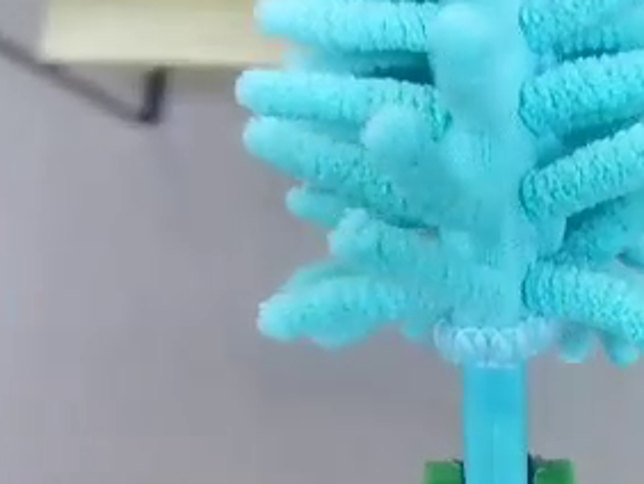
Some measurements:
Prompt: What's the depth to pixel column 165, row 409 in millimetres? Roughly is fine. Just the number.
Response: 510

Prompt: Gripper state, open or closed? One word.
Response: Closed

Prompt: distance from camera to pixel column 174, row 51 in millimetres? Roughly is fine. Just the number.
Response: 363

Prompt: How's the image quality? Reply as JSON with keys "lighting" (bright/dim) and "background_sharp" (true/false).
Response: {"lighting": "bright", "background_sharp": false}

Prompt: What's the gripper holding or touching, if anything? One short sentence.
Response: It's holding a fluffy turquoise duster by its blue handle.

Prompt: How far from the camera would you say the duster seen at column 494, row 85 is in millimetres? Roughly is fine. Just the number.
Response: 117

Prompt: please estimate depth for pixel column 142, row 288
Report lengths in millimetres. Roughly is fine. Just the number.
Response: 516

